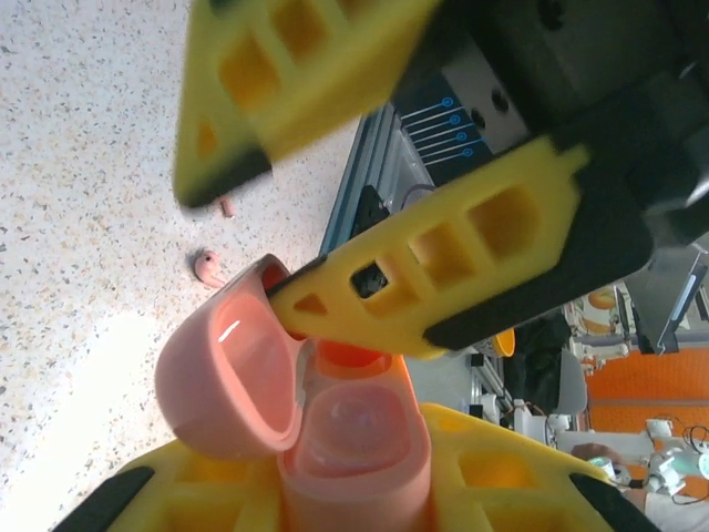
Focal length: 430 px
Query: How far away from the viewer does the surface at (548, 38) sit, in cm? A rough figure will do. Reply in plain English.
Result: The surface at (548, 38) appears at a camera distance of 8cm.
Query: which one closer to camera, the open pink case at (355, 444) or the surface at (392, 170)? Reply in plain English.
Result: Comparing the open pink case at (355, 444) with the surface at (392, 170), the nearer to the camera is the open pink case at (355, 444).
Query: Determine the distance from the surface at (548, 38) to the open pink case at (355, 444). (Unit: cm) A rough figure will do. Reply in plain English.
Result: A string stretched from the surface at (548, 38) to the open pink case at (355, 444) would measure 8cm.
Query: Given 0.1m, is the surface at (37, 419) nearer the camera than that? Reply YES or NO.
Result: NO.
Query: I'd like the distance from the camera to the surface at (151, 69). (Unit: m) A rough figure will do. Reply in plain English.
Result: Measured from the camera, the surface at (151, 69) is 0.31m away.
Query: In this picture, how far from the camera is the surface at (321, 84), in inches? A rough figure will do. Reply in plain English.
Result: The surface at (321, 84) has a depth from the camera of 3in.
